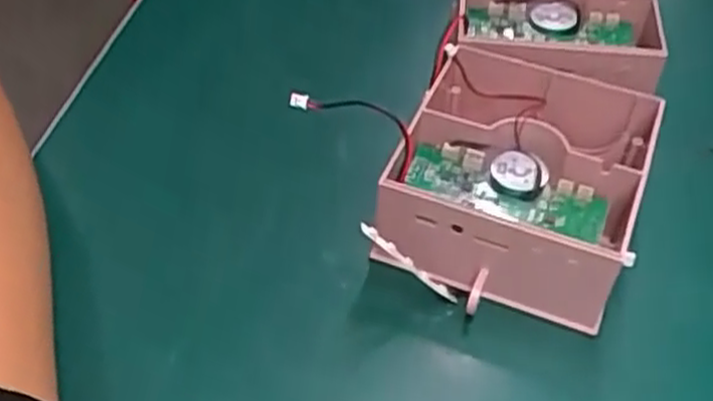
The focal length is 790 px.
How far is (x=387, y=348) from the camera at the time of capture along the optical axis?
0.337 meters

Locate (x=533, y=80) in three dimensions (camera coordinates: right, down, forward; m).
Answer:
(0.084, -0.057, 0.380)

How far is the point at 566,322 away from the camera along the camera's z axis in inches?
12.99

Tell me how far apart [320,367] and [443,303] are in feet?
0.192

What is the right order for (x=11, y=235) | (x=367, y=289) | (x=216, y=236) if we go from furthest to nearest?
1. (x=216, y=236)
2. (x=367, y=289)
3. (x=11, y=235)

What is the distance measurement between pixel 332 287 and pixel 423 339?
4.5cm

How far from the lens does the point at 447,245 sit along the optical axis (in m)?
0.330

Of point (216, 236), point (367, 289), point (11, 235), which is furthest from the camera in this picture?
point (216, 236)

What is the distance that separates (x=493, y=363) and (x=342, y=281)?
7.3 cm

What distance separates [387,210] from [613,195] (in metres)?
0.099

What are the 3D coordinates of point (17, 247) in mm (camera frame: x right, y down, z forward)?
(-131, 18, 308)

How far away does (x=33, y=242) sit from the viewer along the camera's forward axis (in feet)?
1.050

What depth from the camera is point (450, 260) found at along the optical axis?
0.334m

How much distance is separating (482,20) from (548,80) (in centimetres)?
6.6

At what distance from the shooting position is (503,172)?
0.343 m

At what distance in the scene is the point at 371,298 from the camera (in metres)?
0.344

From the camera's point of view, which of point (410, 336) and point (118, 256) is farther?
point (118, 256)

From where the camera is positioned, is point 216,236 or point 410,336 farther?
point 216,236

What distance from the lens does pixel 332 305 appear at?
1.118ft

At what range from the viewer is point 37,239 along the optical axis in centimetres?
32.4

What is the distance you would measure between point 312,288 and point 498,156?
0.323ft

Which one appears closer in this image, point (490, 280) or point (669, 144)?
point (490, 280)

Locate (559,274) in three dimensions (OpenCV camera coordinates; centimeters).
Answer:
(8.0, 2.9, 31.3)
